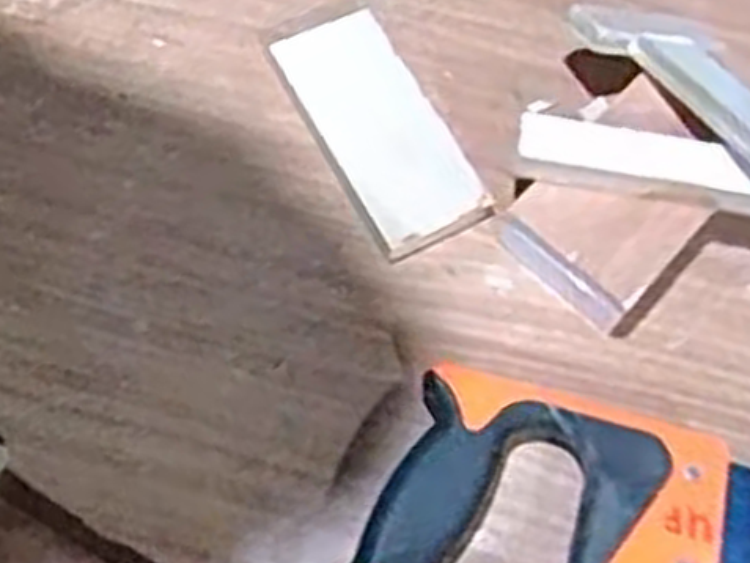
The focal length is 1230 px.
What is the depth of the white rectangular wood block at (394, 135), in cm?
58.2
